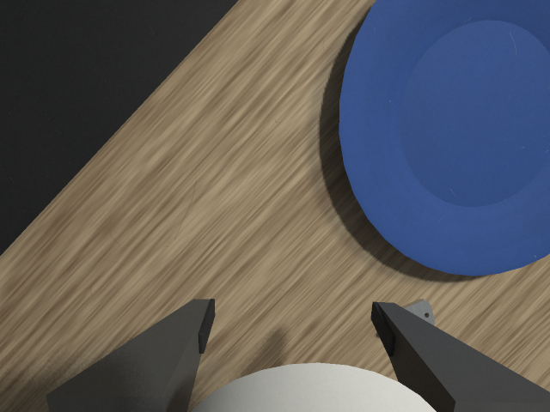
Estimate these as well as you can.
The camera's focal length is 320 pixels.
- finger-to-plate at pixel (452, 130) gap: 16 cm
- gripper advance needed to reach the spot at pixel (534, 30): 10 cm
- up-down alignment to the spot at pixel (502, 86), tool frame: up: 10 cm
